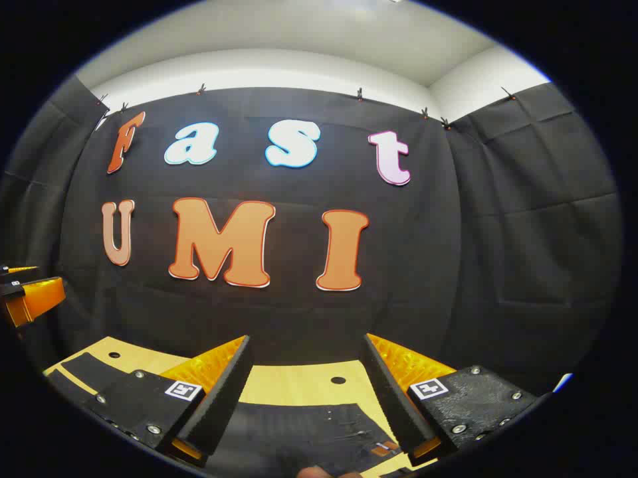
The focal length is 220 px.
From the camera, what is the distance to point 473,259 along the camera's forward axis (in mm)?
714

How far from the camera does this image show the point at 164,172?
0.604 m

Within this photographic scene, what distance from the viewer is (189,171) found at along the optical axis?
620 millimetres

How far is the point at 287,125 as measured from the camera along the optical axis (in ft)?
2.310

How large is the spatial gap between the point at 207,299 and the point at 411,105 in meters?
1.385

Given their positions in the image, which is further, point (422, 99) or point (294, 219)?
point (422, 99)

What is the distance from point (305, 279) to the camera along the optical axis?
0.671 m

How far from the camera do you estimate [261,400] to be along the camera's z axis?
16.40 inches

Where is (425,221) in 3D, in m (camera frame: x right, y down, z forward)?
(0.425, -0.081, 0.775)

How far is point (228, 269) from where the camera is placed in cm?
61.4

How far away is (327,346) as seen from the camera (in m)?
0.698

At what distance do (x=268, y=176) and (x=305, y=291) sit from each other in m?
0.445

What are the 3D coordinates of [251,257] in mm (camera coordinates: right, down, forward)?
(-205, 65, 627)

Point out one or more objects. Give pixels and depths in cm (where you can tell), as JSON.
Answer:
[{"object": "worktop", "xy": [302, 388], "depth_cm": 50.8}, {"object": "jeans", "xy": [309, 431]}]

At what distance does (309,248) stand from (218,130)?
0.625 meters

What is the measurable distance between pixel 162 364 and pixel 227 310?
1.235ft

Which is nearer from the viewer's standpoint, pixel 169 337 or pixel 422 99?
pixel 169 337
